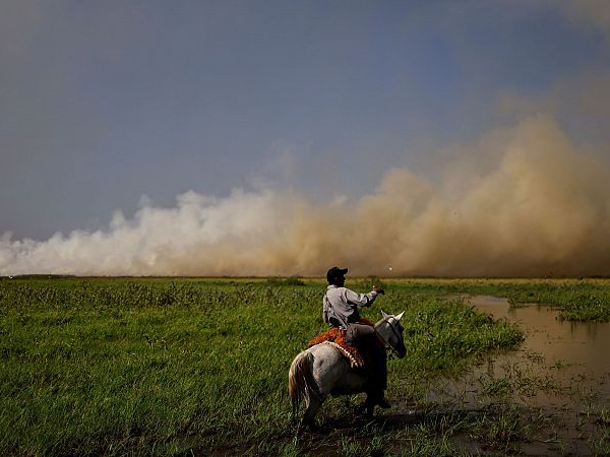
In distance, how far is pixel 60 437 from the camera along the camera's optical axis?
313 inches

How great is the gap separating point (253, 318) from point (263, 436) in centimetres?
1216

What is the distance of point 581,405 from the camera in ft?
33.3

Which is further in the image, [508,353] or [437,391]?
[508,353]

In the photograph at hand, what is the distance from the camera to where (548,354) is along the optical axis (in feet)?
52.3

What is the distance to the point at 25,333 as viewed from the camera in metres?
16.8

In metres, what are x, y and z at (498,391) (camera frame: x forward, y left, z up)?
(11.20, -4.33, -3.66)

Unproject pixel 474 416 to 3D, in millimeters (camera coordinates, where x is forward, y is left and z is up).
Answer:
(9402, -3176, -3543)

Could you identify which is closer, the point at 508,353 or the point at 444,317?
the point at 508,353

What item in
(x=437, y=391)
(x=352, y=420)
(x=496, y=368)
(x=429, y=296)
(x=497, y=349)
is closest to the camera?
(x=352, y=420)

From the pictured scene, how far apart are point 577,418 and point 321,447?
16.4 ft

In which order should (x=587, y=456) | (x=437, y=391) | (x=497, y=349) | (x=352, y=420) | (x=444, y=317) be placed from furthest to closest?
(x=444, y=317)
(x=497, y=349)
(x=437, y=391)
(x=352, y=420)
(x=587, y=456)

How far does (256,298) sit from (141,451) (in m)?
20.8

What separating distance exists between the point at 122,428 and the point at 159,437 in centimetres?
75

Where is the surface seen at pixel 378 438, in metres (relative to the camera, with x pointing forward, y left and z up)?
(7.96, -1.17, -3.32)

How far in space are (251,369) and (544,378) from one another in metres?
7.32

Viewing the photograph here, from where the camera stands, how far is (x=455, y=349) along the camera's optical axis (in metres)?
15.9

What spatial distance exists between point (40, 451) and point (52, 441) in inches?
11.1

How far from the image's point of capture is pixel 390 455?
7425mm

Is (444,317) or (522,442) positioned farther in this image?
(444,317)

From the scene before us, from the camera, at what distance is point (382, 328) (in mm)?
9601

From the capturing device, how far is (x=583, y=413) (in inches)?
378

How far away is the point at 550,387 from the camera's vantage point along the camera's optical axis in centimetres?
1158
